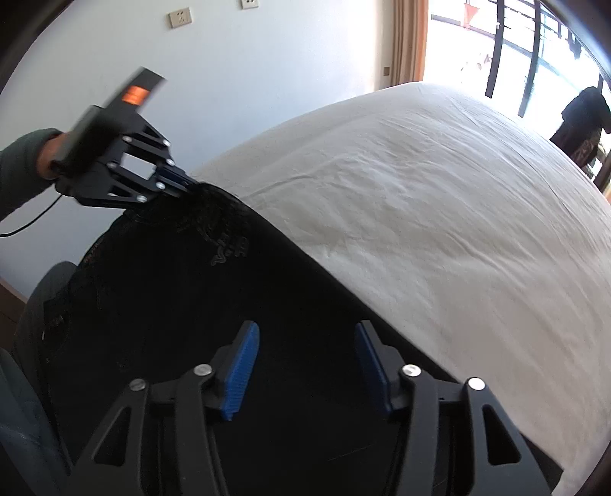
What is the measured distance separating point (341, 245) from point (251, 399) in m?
0.17

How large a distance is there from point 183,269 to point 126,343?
0.10 m

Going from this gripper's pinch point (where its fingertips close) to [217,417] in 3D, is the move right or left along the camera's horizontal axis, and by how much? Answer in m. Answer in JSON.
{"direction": "left", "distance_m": 0.031}

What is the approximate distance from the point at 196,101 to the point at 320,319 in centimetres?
97.4

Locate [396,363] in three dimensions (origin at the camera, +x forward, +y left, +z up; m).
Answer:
(0.082, -0.036, -0.039)

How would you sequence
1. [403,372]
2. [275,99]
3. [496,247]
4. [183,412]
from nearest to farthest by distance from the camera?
[183,412]
[403,372]
[496,247]
[275,99]

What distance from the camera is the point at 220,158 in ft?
1.15

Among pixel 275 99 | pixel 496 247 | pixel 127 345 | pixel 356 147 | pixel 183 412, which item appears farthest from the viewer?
pixel 275 99

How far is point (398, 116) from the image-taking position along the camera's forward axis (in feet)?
1.32

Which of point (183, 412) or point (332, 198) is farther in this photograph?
point (332, 198)

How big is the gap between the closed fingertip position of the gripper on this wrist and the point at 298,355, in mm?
63

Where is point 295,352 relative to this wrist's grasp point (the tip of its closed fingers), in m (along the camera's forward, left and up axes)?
(0.051, 0.010, -0.035)

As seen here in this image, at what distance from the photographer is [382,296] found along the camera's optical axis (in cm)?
21.3

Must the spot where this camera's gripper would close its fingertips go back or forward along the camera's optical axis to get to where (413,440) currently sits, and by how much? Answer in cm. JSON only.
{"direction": "back", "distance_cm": 8.4}

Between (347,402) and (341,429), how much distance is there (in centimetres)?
2.4

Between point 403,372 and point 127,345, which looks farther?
point 127,345

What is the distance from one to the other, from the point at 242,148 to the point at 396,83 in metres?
1.74

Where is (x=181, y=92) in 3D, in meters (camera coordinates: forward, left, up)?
(0.627, 0.477, 0.659)

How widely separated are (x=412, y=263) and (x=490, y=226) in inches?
6.01

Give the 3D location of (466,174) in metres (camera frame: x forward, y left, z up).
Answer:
(0.301, -0.263, 0.148)

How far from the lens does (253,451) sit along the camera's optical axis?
133 millimetres

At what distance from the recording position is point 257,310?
7.69 inches

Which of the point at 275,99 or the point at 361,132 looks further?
the point at 275,99

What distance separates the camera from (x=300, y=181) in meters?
0.30

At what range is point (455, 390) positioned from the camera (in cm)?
6.6

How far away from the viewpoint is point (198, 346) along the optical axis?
177mm

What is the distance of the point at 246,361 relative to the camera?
3.74 inches
